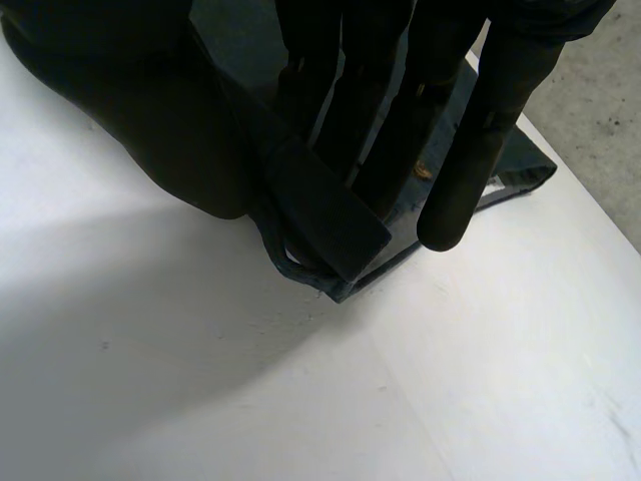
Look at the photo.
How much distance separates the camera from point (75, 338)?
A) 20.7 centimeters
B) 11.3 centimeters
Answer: B)
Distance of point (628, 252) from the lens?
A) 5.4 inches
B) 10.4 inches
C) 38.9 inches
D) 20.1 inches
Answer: D)
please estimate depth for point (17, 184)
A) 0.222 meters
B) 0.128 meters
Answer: B)
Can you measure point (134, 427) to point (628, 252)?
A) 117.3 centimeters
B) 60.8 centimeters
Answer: B)
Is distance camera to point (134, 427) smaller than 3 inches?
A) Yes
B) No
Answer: B)
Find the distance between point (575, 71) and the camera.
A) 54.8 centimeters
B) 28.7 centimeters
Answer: A)
